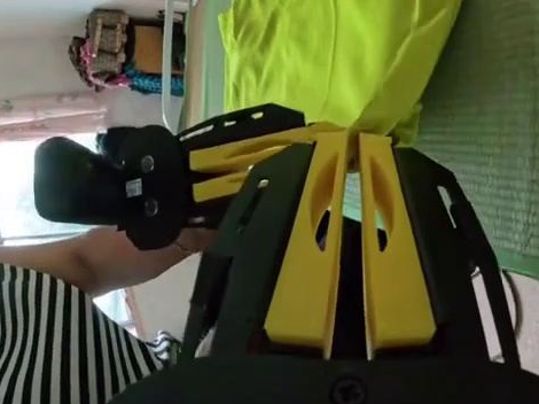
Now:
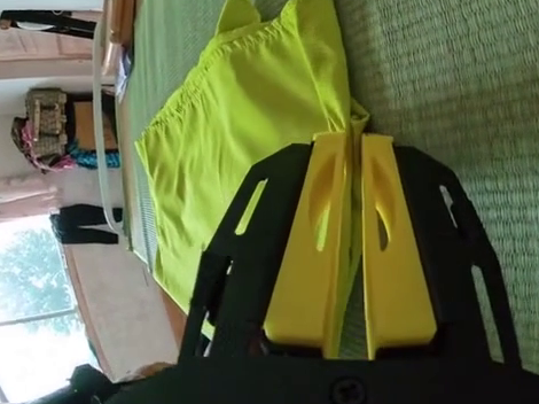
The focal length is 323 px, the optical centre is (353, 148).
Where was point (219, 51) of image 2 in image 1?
out of view
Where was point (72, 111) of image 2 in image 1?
[133, 34]
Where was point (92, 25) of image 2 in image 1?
out of view
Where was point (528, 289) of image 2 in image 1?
out of view
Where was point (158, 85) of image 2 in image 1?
out of view
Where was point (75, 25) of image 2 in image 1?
out of view
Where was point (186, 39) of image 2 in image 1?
out of view
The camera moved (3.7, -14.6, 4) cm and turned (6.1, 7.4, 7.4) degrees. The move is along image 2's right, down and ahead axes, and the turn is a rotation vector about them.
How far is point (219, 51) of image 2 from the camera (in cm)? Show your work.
Same point in image 1: out of view, so can't triangulate
Depth ≈ 21.7 cm
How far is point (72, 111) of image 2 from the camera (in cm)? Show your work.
Same point in image 1: (133, 34)
Lens distortion: too large to triangulate
Depth ≈ 167.8 cm
